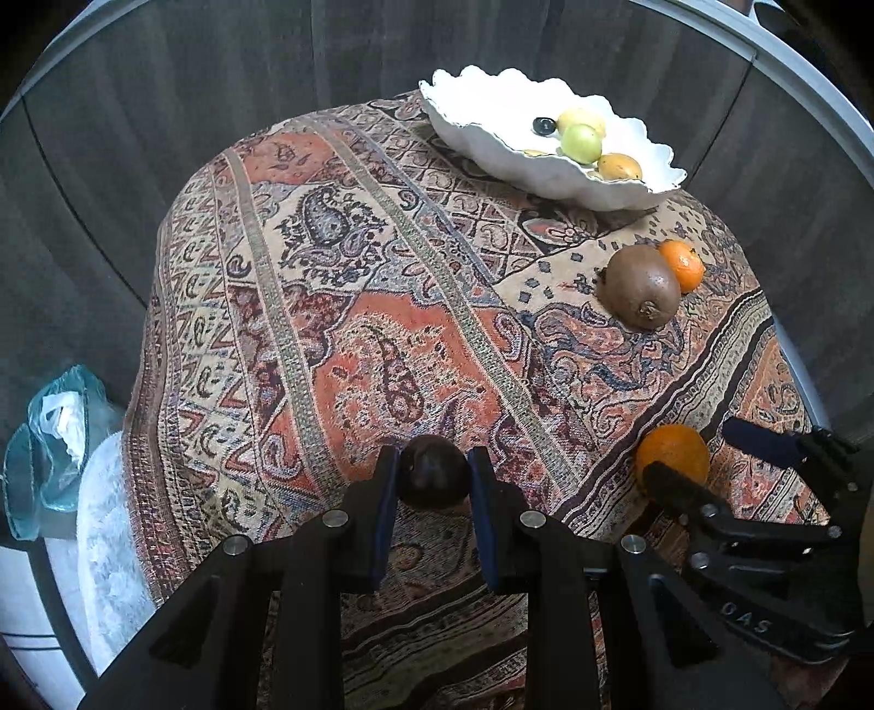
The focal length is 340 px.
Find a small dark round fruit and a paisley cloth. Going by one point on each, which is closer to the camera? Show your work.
Small dark round fruit: pixel (435, 479), depth ≈ 10.5 cm
Paisley cloth: pixel (383, 306), depth ≈ 19.3 cm
Comparison: 10.5 < 19.3
Answer: small dark round fruit
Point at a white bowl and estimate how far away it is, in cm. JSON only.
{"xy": [552, 164], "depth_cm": 19.3}
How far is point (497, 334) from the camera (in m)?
0.19
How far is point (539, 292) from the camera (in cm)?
21.2
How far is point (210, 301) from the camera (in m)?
0.18
